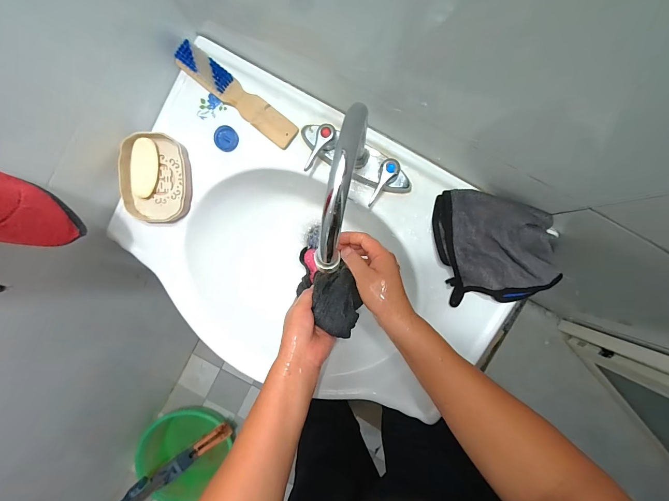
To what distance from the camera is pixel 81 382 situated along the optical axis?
2.973 feet

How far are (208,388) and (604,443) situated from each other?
165.6 centimetres

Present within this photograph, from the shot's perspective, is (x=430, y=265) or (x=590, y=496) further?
(x=430, y=265)

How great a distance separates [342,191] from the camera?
8.92 inches

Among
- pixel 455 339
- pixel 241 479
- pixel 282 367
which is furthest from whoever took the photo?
pixel 455 339

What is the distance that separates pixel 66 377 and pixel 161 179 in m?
0.795

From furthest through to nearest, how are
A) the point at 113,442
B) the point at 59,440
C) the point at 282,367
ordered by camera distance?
the point at 113,442, the point at 59,440, the point at 282,367

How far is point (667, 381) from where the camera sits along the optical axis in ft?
2.688

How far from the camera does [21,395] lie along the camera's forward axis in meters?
0.747

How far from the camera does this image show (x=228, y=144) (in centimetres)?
46.2

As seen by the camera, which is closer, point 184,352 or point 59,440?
point 59,440

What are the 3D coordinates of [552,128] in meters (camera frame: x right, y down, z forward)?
(0.349, -0.196, 0.473)

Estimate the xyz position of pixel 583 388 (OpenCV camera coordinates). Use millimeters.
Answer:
(979, 545, 1161)

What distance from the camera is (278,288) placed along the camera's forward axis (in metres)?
0.579

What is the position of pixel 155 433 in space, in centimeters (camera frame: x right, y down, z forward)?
(-72.8, 74.5, 120.1)

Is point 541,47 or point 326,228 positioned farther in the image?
point 541,47

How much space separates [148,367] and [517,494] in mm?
1247

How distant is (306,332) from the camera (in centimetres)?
37.3

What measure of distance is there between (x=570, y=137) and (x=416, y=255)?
0.296m

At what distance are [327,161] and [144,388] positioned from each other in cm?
120.1

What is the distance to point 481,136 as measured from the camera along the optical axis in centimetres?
56.3

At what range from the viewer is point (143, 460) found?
116.6 centimetres

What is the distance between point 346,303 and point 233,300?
24.4 centimetres
